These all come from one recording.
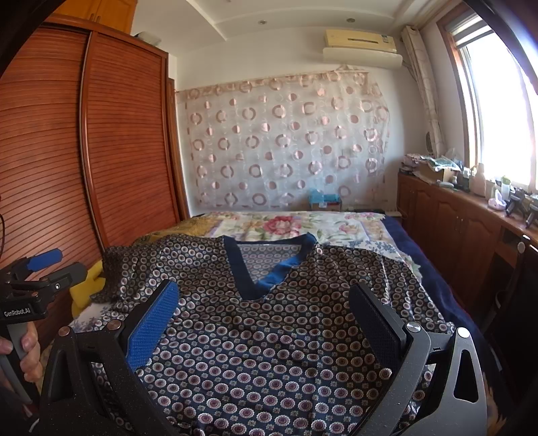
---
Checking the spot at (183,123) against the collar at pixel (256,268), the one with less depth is the collar at pixel (256,268).
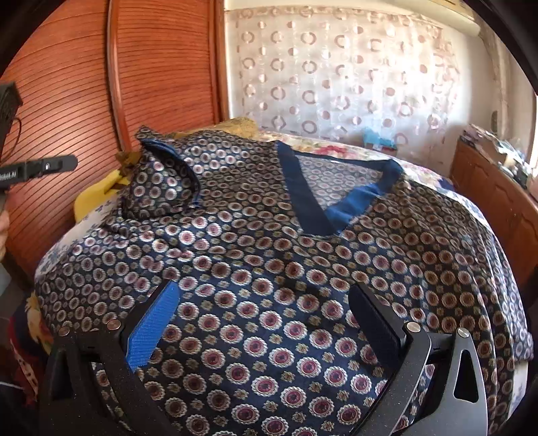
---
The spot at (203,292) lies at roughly 16 centimetres from the camera.
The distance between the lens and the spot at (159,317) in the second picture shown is 8 centimetres.
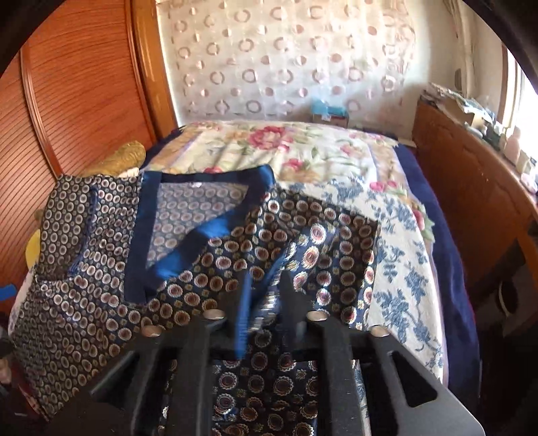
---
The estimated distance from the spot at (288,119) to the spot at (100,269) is 195 centimetres.
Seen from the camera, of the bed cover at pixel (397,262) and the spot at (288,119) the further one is the spot at (288,119).
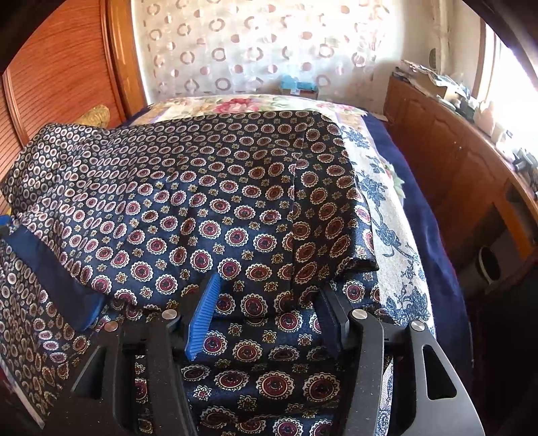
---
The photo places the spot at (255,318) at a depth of 11 centimetres.
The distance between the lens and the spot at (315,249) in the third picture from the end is 19 centimetres.
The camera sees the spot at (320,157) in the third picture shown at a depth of 89 centimetres.
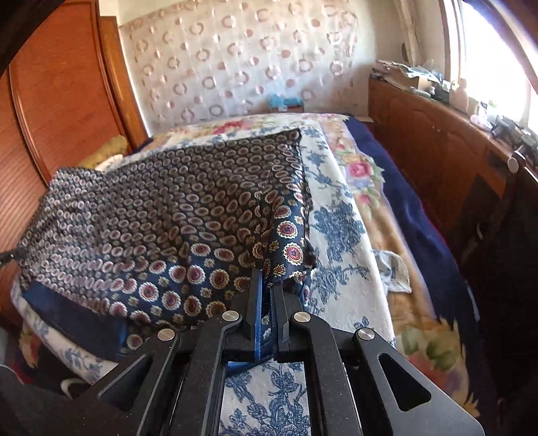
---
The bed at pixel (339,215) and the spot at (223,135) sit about 32 centimetres from each other.
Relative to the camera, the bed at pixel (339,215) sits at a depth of 20 centimetres.
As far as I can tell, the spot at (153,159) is 33 centimetres from the camera.
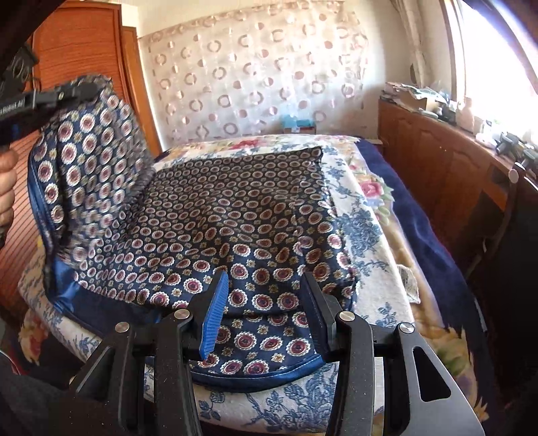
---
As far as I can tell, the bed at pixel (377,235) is 19 centimetres from the camera.
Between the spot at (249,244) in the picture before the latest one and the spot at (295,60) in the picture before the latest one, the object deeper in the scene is the spot at (295,60) in the picture before the latest one.
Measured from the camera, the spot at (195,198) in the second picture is 26 centimetres away.
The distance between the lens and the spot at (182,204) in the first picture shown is 149 centimetres.
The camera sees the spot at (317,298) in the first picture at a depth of 32 centimetres.
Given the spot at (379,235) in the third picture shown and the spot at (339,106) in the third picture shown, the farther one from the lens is the spot at (339,106) in the third picture shown.
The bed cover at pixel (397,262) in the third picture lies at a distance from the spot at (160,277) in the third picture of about 26 centimetres.
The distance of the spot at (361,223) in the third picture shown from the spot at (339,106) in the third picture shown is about 179 centimetres.
